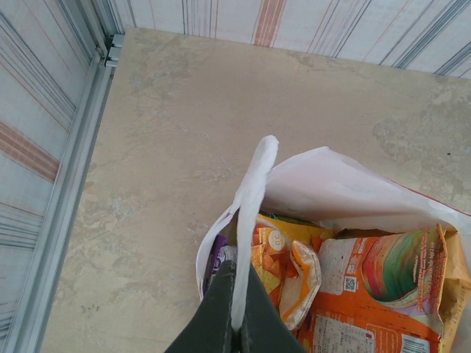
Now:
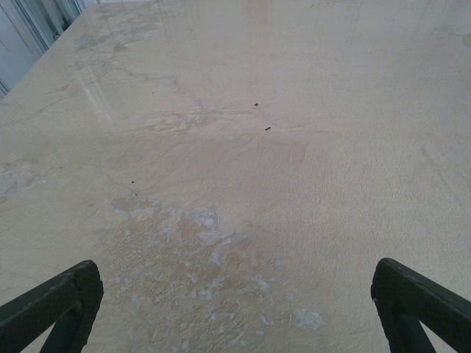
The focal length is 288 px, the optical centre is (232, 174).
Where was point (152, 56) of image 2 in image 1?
[190, 110]
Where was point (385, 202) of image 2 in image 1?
hidden
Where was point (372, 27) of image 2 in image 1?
[329, 106]
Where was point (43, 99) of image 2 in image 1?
[124, 142]
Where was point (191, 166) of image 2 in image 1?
[222, 207]
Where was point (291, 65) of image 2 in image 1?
[277, 136]
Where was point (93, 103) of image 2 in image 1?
[159, 151]
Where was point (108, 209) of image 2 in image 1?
[185, 228]
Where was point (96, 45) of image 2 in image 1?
[146, 88]
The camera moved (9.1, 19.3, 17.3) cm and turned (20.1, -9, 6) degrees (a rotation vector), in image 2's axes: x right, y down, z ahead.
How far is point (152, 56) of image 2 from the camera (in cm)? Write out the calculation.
In image 1: (190, 110)
Lens distortion: small
With the camera's turn undone = (190, 110) rotated by (-20.1, 9, -6) degrees = (235, 215)
Shift in y = 215 - 56 = 159 px
Pixels from centre = 215 - 174 = 41 px
Depth = (focal length · move down - pixels from centre · move ahead) / shift = (288 · 19.3 - 41 · 17.3) / 159 = (5558.4 - 709.3) / 159 = 4849.1 / 159 = 30.5 cm
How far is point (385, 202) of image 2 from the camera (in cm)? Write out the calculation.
In image 1: hidden, so can't triangulate
Depth by eye ≈ 17.4 cm
